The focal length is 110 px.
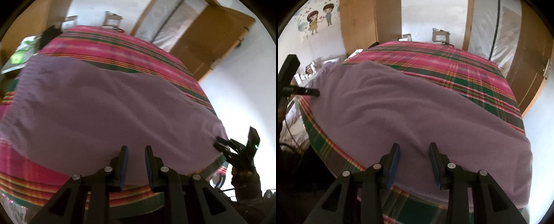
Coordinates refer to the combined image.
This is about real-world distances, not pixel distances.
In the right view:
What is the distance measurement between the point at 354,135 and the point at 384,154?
0.186 ft

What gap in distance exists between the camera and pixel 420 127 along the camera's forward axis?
0.141m

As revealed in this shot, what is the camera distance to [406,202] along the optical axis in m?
0.089

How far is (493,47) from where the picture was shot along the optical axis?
3.396ft

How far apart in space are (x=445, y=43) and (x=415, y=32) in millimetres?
522

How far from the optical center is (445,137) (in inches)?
5.16

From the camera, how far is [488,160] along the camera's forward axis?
109 millimetres

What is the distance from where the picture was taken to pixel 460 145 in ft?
0.406

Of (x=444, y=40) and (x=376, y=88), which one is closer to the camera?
(x=376, y=88)

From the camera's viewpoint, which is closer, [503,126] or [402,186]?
[402,186]

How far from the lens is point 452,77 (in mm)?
256

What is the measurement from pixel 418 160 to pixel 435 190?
4.2 cm

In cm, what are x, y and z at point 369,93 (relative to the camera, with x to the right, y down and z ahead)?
(-8.5, -4.6, 18.1)

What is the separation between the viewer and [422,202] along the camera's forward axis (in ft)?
0.292

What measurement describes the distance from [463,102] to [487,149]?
83mm

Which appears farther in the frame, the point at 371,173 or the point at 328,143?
the point at 328,143

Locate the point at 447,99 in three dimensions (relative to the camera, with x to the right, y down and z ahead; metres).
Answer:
(0.051, -0.029, 0.163)
